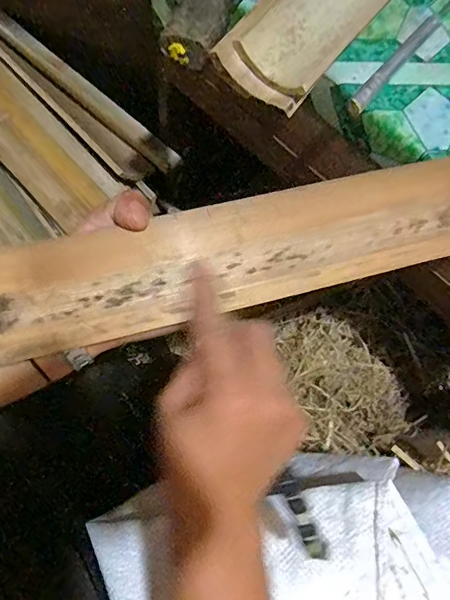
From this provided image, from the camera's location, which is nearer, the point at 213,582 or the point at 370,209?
the point at 213,582

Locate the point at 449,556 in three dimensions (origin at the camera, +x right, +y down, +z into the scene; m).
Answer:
(0.182, 0.209, 0.367)

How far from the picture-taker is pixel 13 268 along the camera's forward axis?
0.874 ft

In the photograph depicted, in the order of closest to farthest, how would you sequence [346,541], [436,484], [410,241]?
[410,241] → [346,541] → [436,484]

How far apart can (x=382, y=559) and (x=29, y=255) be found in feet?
1.109

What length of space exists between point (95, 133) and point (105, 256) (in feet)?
1.273

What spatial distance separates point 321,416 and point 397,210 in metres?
0.417

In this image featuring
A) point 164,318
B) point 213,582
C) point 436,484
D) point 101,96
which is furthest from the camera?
point 101,96

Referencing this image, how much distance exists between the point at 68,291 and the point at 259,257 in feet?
0.394

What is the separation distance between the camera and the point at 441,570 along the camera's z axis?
356mm

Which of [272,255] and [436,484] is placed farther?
[436,484]

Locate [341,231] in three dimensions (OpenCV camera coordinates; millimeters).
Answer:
(75, -44, 300)

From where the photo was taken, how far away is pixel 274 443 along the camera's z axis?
0.243 m

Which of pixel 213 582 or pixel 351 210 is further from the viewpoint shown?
pixel 351 210

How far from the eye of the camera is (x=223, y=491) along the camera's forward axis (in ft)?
0.770

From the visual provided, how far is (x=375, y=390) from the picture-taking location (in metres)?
0.667

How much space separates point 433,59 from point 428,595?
42.4 centimetres

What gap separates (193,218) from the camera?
298 mm

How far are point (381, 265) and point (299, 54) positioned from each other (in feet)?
0.573

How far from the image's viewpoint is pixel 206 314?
0.923ft

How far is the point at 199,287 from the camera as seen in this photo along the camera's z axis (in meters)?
0.281

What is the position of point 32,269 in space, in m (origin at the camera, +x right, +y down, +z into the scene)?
(-0.116, -0.018, 0.268)

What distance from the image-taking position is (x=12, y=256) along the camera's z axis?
10.63 inches
